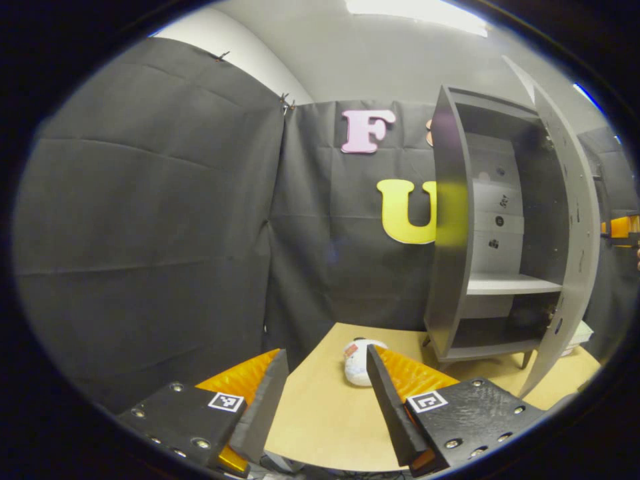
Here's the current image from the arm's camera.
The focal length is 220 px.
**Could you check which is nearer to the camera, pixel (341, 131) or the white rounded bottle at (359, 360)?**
The white rounded bottle at (359, 360)

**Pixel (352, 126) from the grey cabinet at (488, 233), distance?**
Roughly 93.2 centimeters

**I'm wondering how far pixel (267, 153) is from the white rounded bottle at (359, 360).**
Roughly 112.5 centimeters

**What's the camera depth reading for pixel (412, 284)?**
Roughly 87.7 centimeters

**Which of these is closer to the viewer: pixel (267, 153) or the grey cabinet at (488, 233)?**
The grey cabinet at (488, 233)

